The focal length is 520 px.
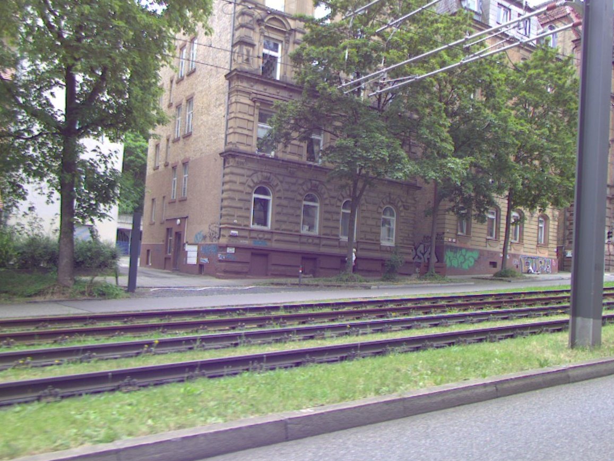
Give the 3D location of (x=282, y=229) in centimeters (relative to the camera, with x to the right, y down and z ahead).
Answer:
(-127, -3, 2677)

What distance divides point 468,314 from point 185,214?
21.0m

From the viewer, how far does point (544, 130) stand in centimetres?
3032

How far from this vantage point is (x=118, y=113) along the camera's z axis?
16571mm

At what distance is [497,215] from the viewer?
122 feet

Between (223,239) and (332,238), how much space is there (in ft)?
21.6

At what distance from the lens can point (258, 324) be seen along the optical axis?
9.36 meters

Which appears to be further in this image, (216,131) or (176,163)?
(176,163)

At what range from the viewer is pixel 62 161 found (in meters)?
15.2

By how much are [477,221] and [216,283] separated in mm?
21757

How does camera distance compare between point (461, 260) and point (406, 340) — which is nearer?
point (406, 340)

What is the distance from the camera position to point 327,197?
28475mm

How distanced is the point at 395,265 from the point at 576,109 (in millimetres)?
23432

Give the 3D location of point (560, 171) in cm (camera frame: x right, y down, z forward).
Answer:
(1361, -304, 2969)

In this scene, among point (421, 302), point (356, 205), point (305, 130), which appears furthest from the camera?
point (356, 205)

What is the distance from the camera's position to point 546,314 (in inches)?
455

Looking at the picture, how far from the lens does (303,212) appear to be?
29.6m

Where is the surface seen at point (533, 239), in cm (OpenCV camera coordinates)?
(1619, 64, 3942)

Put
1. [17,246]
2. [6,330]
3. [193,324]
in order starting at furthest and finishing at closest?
[17,246]
[193,324]
[6,330]

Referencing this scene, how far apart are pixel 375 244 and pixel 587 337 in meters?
22.7

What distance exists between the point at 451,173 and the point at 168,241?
56.2 ft

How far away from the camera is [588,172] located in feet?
26.6

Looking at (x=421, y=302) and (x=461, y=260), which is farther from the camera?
(x=461, y=260)
